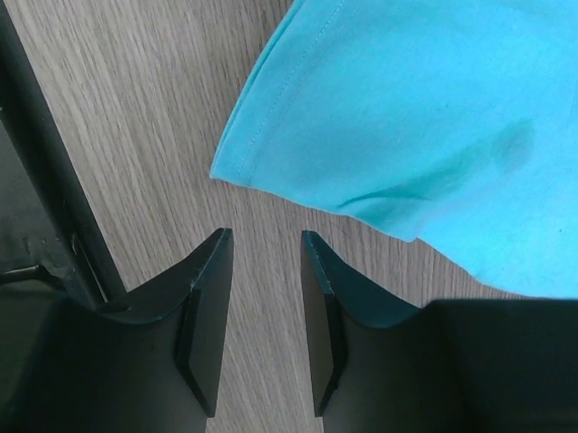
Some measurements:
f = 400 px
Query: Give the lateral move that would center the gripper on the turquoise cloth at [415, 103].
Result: right: 6.6 centimetres
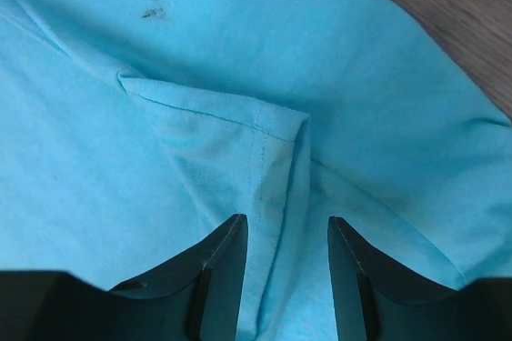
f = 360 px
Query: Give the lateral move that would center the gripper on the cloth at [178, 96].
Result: left: 4.4 centimetres
